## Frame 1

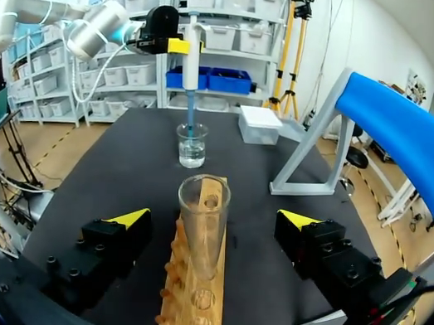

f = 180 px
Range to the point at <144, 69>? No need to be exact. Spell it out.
One hundred fifty-one centimetres.

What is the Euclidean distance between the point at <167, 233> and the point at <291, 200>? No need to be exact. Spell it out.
Twenty-five centimetres.

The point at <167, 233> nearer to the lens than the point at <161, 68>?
Yes.

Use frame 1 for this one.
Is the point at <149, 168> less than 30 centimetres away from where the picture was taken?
No.

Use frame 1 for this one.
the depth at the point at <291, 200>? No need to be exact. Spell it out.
Thirty-three centimetres.

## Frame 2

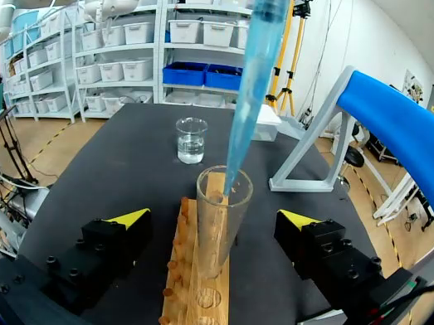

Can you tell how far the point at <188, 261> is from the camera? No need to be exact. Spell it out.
Twenty centimetres.

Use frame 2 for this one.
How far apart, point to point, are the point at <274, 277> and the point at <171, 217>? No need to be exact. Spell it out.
Nineteen centimetres.

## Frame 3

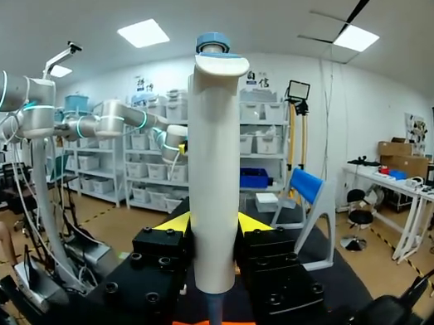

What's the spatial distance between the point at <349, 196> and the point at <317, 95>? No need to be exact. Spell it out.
One hundred seventy-four centimetres.

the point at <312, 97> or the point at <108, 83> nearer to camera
The point at <312, 97>.

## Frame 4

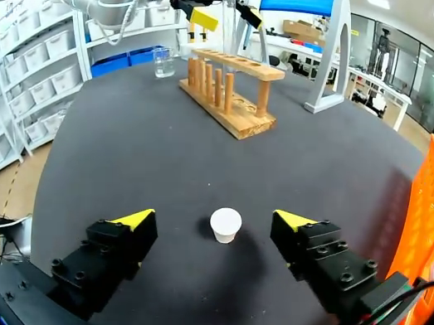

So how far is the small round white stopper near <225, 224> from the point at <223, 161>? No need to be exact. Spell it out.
Nine centimetres.

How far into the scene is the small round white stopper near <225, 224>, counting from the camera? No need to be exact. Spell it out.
Eleven centimetres.

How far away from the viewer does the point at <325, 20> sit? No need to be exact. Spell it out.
Two hundred seventy-one centimetres.

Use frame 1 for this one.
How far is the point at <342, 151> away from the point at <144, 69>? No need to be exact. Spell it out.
One hundred eighty-four centimetres.

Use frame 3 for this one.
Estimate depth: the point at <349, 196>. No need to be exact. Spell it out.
One hundred fifty-five centimetres.

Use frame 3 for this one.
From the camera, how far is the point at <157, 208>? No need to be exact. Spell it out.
Two hundred forty-four centimetres.

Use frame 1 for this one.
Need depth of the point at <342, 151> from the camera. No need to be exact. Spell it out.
Twenty-eight centimetres.

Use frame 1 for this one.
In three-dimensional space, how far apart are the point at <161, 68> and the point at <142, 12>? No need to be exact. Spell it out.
Sixty-six centimetres.

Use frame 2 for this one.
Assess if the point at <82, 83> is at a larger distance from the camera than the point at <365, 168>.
No.

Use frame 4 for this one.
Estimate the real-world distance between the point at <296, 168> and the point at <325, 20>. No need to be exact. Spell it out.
Five hundred seventeen centimetres.

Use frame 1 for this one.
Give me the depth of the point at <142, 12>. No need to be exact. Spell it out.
One hundred eleven centimetres.

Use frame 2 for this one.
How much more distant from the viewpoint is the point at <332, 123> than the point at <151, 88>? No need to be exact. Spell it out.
Forty-three centimetres.

